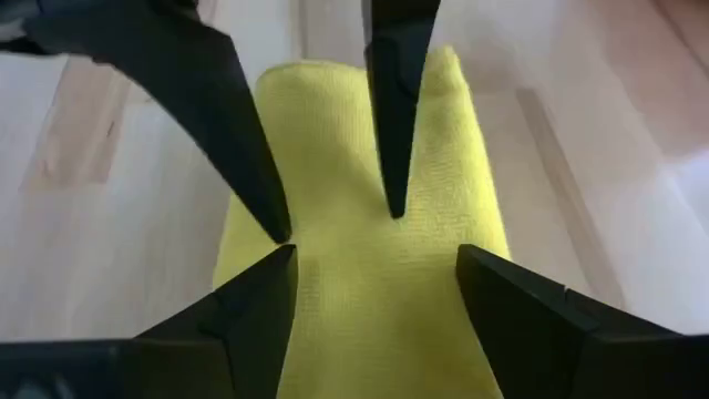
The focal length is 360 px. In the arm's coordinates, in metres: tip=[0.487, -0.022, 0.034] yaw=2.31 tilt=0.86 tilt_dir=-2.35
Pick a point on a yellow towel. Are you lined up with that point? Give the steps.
Yellow towel: pixel (384, 344)
Where the gripper would land if lowered vertically: (386, 270)
Gap right in the image ≈ -0.002 m
Gap up in the image ≈ -0.021 m
Image right, in the arm's axes = (cos(yaw), sin(yaw)) = (cos(2.31), sin(2.31)) = (-0.674, 0.739)
Image up, in the arm's axes = (-sin(yaw), cos(yaw)) = (-0.739, -0.674)
Move = gap right × image right + gap up × image up = -0.002 × (-0.674, 0.739) + (-0.021) × (-0.739, -0.674) = (0.017, 0.013) m
New position = tip + move = (0.487, -0.022) + (0.017, 0.013) = (0.504, -0.009) m
Length of the move = √(0.017² + 0.013²) = 0.021 m
Lined up (within 0.02 m)? 0.021 ≥ 0.02, so no
